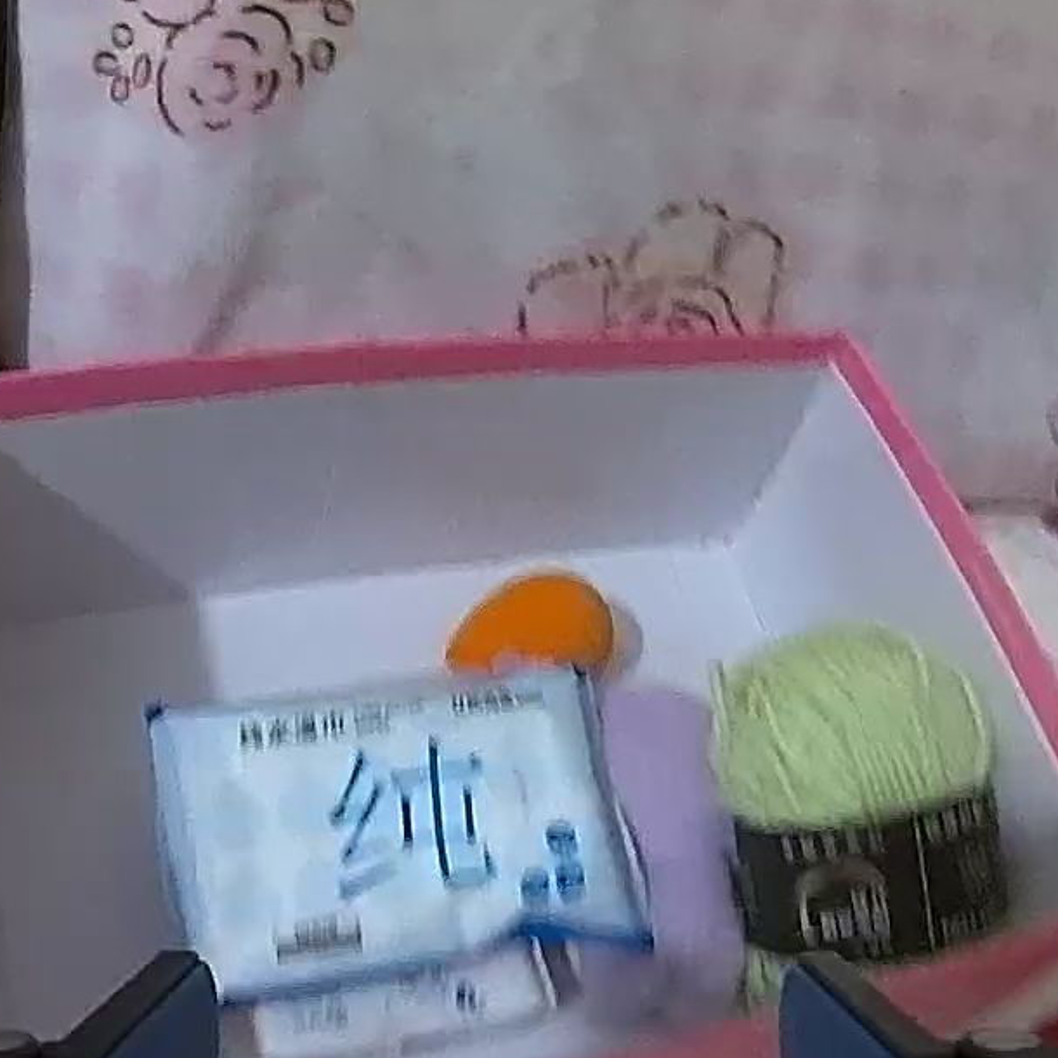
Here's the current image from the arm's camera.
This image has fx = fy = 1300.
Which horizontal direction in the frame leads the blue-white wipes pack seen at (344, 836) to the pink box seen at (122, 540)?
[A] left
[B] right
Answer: A
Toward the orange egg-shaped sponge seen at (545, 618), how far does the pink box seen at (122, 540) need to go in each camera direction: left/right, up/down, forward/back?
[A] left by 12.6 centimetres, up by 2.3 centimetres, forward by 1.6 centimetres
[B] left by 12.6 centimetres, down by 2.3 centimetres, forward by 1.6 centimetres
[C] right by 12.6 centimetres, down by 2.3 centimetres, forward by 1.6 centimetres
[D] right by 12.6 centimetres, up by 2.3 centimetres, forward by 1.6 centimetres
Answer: C
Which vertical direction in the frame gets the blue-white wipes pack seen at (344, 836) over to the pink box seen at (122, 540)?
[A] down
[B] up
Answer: B
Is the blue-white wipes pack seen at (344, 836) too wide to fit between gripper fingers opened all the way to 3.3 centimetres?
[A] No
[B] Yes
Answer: B
